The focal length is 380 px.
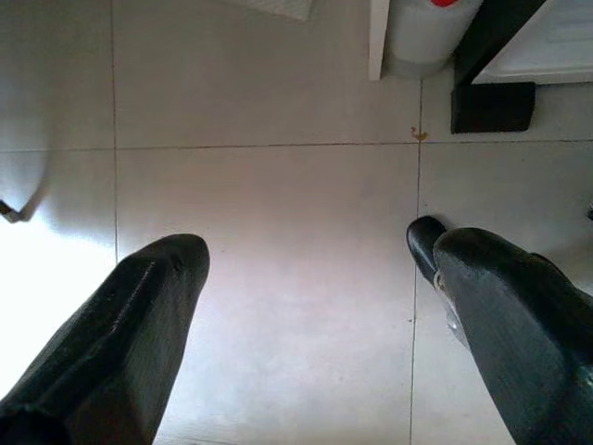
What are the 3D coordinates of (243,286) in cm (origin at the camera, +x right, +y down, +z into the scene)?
(-9.8, 11.5, 65.4)

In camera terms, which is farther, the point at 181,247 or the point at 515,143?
the point at 515,143

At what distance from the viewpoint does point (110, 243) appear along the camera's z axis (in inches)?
26.98

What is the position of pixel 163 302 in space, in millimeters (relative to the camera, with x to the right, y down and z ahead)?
(-25, 15, 70)

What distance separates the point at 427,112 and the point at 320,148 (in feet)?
0.588

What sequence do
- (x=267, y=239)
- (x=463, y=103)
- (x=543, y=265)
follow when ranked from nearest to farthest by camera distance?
(x=543, y=265) < (x=463, y=103) < (x=267, y=239)

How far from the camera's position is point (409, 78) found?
585 mm

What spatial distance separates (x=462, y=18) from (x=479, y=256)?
0.423 metres

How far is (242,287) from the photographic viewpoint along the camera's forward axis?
655 mm

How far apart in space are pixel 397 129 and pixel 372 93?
0.231 feet

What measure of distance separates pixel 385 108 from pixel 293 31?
19.6 cm

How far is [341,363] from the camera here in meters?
0.640

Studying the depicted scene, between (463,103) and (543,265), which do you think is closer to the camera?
(543,265)

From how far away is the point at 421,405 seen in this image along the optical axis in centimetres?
62.6

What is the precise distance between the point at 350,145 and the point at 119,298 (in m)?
0.574

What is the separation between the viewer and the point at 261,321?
2.147 feet

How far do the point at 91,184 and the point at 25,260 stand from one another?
20.6 centimetres

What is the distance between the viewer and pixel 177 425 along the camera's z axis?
2.276 feet

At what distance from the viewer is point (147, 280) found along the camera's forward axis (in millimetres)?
69

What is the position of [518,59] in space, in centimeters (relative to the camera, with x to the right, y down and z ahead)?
(28.4, -20.9, 48.2)

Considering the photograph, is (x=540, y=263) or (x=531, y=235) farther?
(x=531, y=235)

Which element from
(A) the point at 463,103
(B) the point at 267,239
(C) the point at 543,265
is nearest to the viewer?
(C) the point at 543,265

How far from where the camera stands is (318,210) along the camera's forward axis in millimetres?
625
